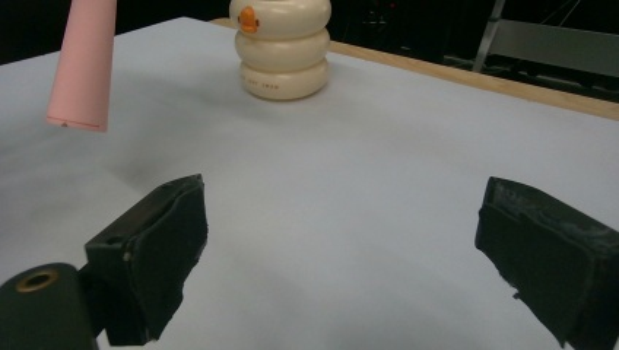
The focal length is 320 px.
1. Is the brush at column 82, row 61 out past 5 in from the camera? (yes/no)
Yes
2. Can you tell me which is farther away, the holder at column 283, row 47 or point column 498, row 164? Answer in a sentence.
It's the holder at column 283, row 47.
3. how far away is the holder at column 283, row 47 from the brush at column 82, row 61
[inches] Tell me briefly.
roughly 6.8 in
4. Can you see whether point column 132, row 257 or point column 358, row 18 is farther from the camera? Answer in a sentence.
Point column 358, row 18 is more distant.
5. What's the range from the camera to point column 257, row 228 (inches)? Answer in a sentence.
I'd estimate 8.4 in.
